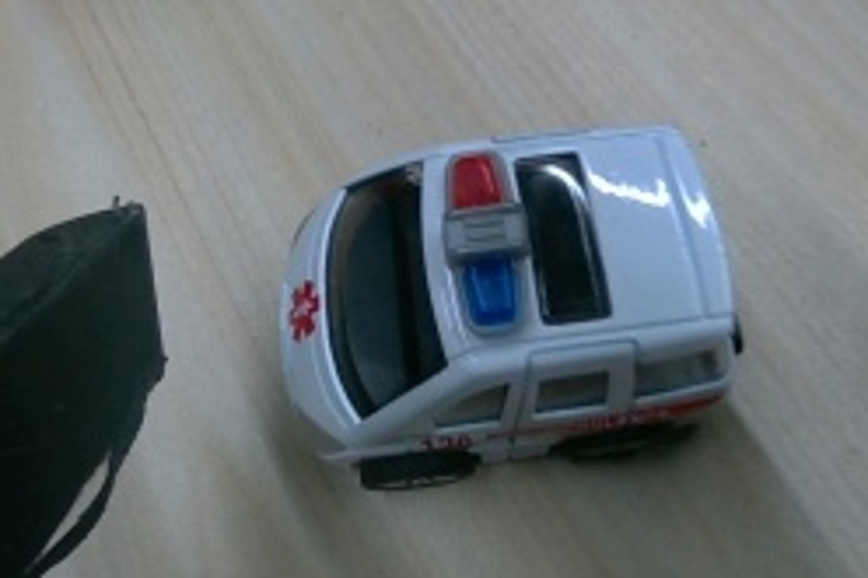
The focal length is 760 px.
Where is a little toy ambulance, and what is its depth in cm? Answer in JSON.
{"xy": [505, 313], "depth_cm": 9.3}
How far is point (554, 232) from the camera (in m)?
0.100
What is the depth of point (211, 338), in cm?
12.4
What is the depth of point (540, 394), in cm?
9.8
